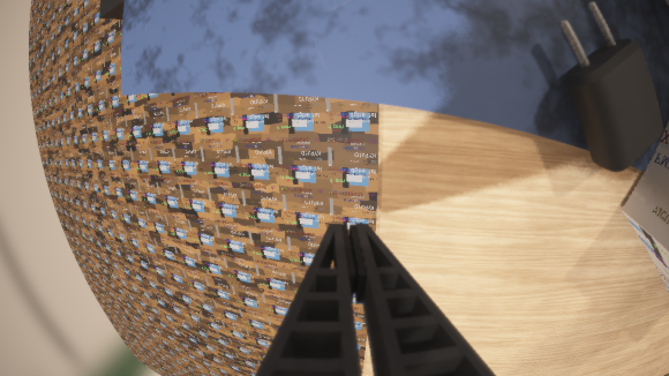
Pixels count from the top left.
how far away is point [246, 230] from the camera in this shot
Tell me briefly. It's roughly 136.4 cm from the lens.
How far away does the plug at [604, 99] sit from the point where this was shot? Tell me briefly. Estimated at 5.5 cm.
Point [243, 267] — depth? Tell me briefly. Around 147.8 cm.
How far does point [246, 230] sit from point [291, 127]? Tell me briefly. ~61.5 cm
Let me know the depth of point [239, 135]. Tell me briefly. Point [239, 135] sits about 117.0 cm away.
Would point [122, 248] be more than 80 cm from the camera in this shot? Yes
Checking: how far is the plug at [604, 99] from point [122, 248]? Tell me briefly. Around 279.7 cm.
